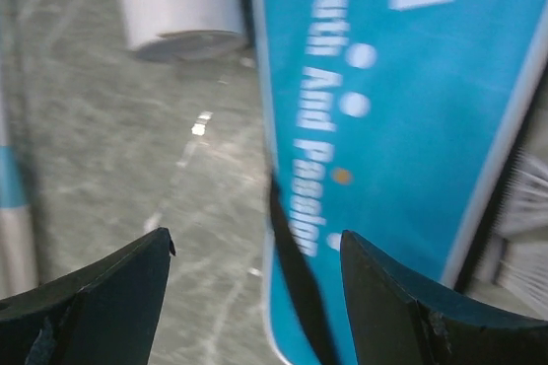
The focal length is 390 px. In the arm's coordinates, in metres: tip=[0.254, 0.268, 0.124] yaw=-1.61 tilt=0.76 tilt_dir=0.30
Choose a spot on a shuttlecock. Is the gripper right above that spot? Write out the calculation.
Shuttlecock: at (536, 203)
Going straight down, the gripper lands at: (301, 202)
Gap right in the image: about 0.128 m
Gap up in the image: about 0.001 m
Image right, in the arm's axes = (cos(yaw), sin(yaw)) = (cos(-1.61), sin(-1.61)) = (-0.039, -0.999)
Image up, in the arm's axes = (-sin(yaw), cos(yaw)) = (0.999, -0.039)
Move = gap right * image right + gap up * image up = 0.128 * (-0.039, -0.999) + 0.001 * (0.999, -0.039) = (-0.004, -0.128) m
Goal = tip + move = (0.254, 0.268) + (-0.004, -0.128) = (0.250, 0.140) m
Distance to move = sqrt((-0.004)^2 + (-0.128)^2) = 0.128 m
Lined up (within 0.02 m)? 0.128 >= 0.02, so no
